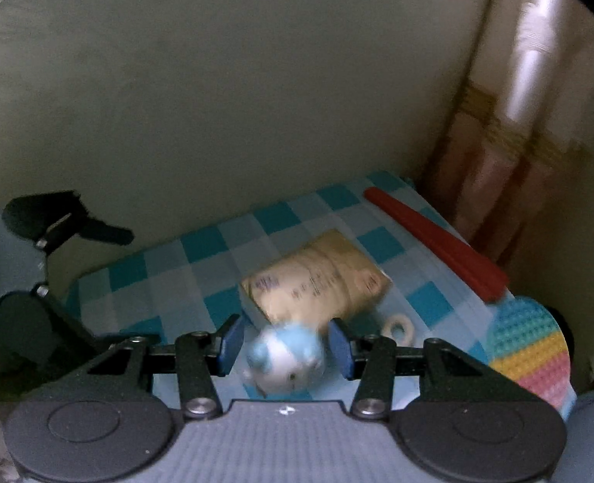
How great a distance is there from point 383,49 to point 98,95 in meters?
0.34

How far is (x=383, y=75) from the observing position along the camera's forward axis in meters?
0.35

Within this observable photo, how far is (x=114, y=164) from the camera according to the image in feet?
0.82

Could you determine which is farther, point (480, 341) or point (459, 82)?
point (459, 82)

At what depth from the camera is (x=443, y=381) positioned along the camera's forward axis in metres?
0.07

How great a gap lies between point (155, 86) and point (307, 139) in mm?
215

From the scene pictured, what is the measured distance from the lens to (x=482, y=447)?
3.8 cm

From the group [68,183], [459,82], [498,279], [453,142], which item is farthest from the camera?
[453,142]

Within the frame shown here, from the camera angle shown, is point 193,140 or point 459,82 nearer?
point 193,140

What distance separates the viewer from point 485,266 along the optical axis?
14.42 inches

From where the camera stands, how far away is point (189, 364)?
0.08 metres

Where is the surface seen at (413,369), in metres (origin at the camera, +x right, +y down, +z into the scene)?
(0.043, 0.046, 0.091)

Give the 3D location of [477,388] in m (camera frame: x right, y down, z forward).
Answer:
(0.050, 0.039, 0.059)

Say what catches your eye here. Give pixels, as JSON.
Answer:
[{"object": "small blue-and-white plush toy", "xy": [285, 358]}, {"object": "rainbow pop-it mat", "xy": [532, 350]}]

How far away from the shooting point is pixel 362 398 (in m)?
0.06

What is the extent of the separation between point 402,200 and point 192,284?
36.4 centimetres

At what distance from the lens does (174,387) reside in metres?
0.25

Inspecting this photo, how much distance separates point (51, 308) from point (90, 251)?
21.5 cm
